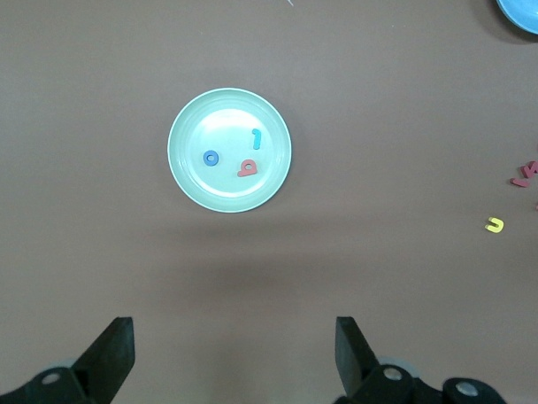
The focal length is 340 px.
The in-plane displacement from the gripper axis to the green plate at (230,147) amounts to 3.5 centimetres left and 10.5 centimetres up.
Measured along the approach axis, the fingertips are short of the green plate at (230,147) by 41.4 centimetres.
